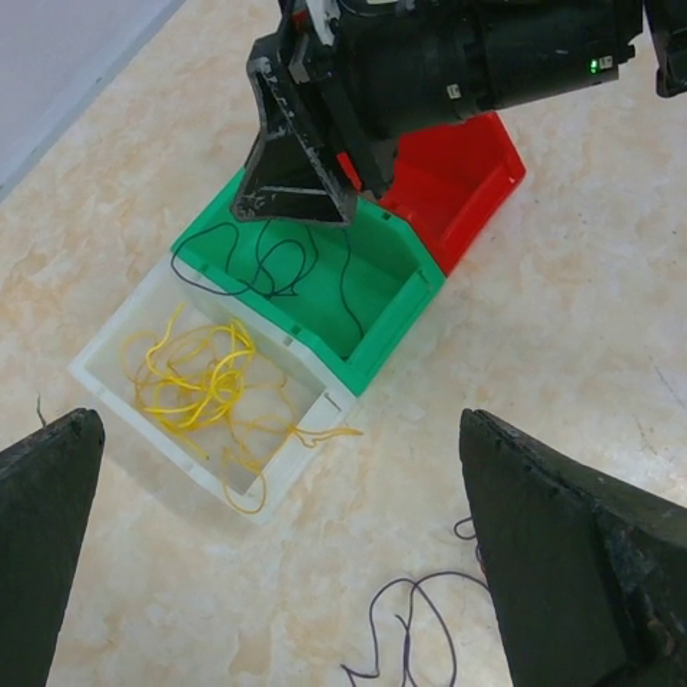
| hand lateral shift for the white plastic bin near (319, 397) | 3.3cm to the right |
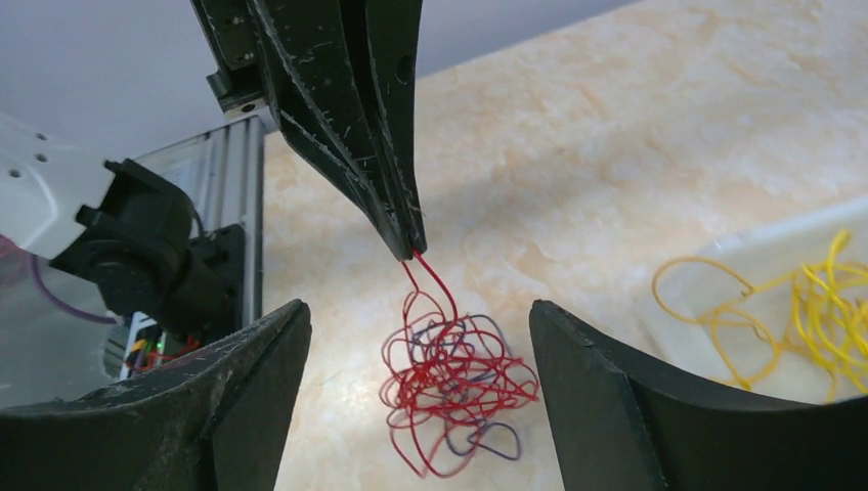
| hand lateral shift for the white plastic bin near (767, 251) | 20.1cm to the right |
